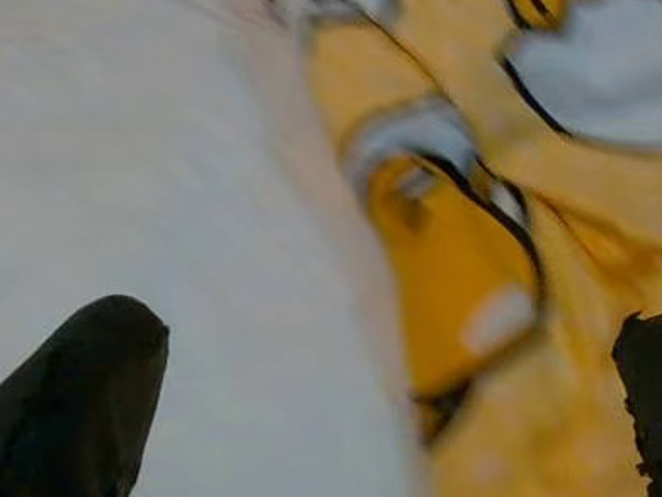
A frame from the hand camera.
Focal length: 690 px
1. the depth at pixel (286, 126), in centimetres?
~40.7 cm
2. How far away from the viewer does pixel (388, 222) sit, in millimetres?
~301 mm
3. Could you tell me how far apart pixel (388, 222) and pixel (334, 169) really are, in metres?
~0.083 m
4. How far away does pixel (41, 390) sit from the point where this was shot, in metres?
~0.073 m
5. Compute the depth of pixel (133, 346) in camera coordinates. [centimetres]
~9.1 cm
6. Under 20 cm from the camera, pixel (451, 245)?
no
